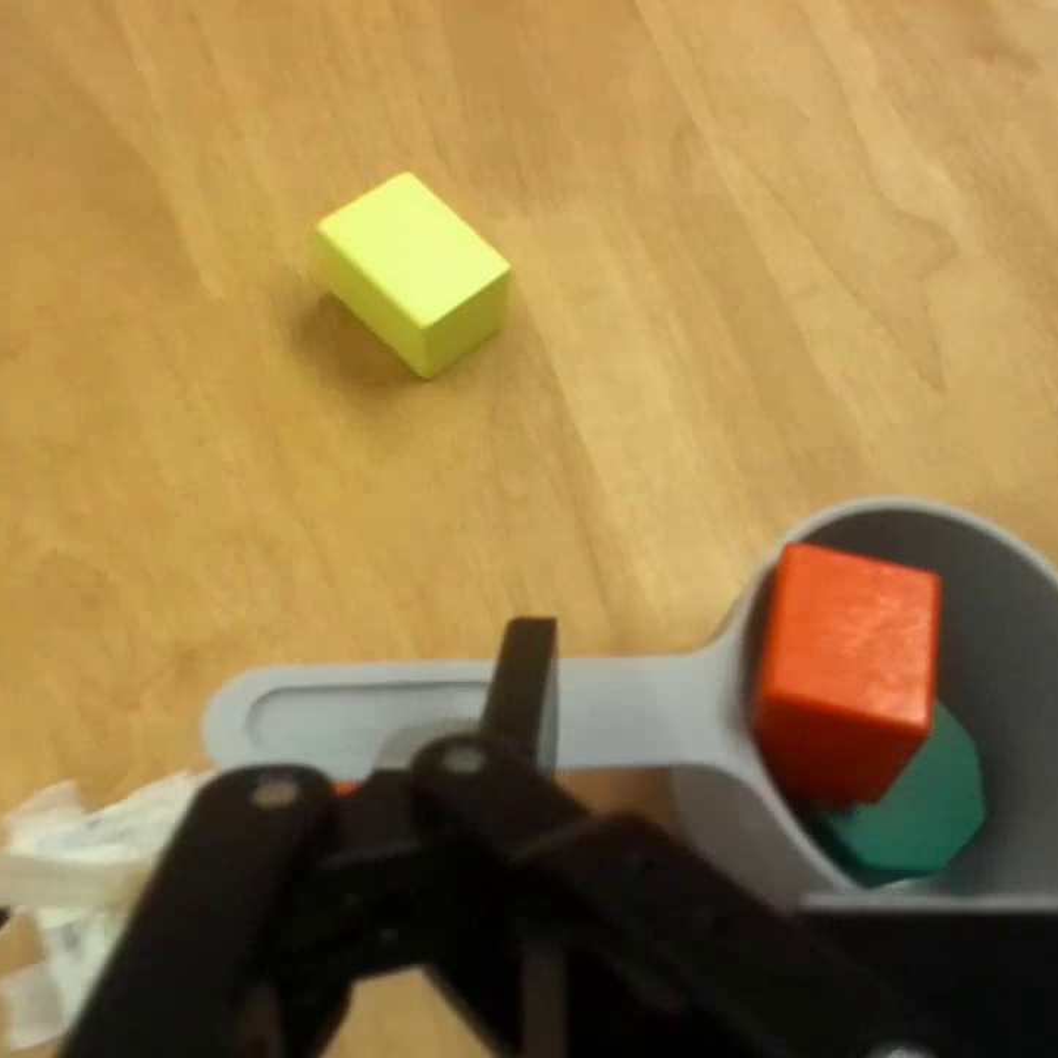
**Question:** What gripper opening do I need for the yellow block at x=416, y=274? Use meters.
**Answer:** Approximately 0.044 m.

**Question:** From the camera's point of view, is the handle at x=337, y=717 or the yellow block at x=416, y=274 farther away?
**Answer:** the yellow block

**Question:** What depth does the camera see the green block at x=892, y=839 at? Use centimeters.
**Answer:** Estimated at 20.1 cm.

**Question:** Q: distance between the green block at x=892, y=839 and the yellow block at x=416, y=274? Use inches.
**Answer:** About 6.1 in.

